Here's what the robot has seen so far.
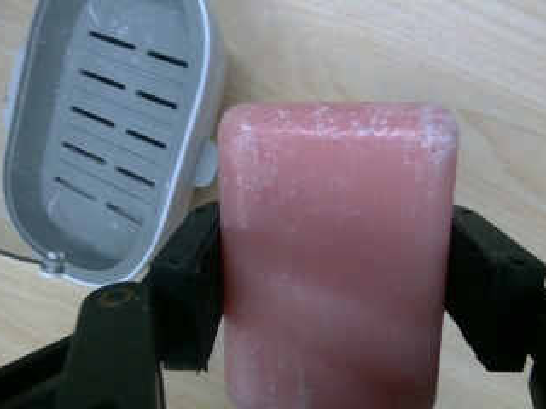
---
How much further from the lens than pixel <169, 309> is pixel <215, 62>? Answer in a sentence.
Subtracting the depth of pixel <169, 309> from that of pixel <215, 62> gives 0.065 metres.
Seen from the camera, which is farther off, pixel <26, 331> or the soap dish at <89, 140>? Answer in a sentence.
Of pixel <26, 331> and the soap dish at <89, 140>, the one with the larger depth is pixel <26, 331>.
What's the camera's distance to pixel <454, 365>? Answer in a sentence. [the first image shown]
Pixel <454, 365> has a depth from the camera of 0.188 metres.
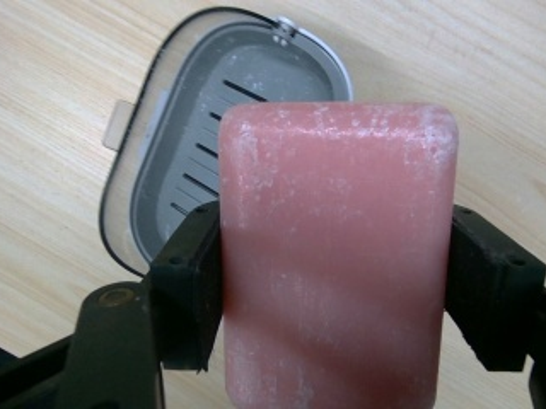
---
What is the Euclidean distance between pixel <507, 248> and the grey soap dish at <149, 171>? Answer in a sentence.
The direct distance between pixel <507, 248> and the grey soap dish at <149, 171> works out to 0.153 metres.
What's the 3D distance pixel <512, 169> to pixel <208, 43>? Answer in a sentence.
As the crow flies, pixel <512, 169> to pixel <208, 43> is 0.167 metres.
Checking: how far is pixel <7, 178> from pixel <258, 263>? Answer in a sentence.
The estimated distance from pixel <258, 263> to pixel <7, 178> is 0.231 metres.
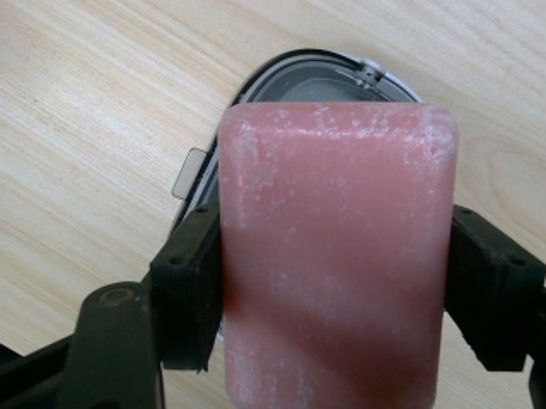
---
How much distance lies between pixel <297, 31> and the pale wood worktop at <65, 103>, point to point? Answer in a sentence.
The vector from pixel <297, 31> to the pale wood worktop at <65, 103> has a length of 0.133 metres.
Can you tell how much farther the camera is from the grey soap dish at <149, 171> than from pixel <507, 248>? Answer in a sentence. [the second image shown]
Seen from the camera, the grey soap dish at <149, 171> lies further off than pixel <507, 248> by about 0.110 metres.
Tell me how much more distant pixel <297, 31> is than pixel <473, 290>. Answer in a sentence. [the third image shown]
Pixel <297, 31> is farther from the camera than pixel <473, 290> by 0.112 metres.
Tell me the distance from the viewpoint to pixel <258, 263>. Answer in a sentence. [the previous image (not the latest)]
As far as I can tell, pixel <258, 263> is 0.072 metres from the camera.
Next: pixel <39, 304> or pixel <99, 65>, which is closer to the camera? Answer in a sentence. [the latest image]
Between pixel <39, 304> and pixel <99, 65>, the one closer to the camera is pixel <99, 65>.
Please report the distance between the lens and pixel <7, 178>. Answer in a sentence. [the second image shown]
Pixel <7, 178> is at a depth of 0.238 metres.
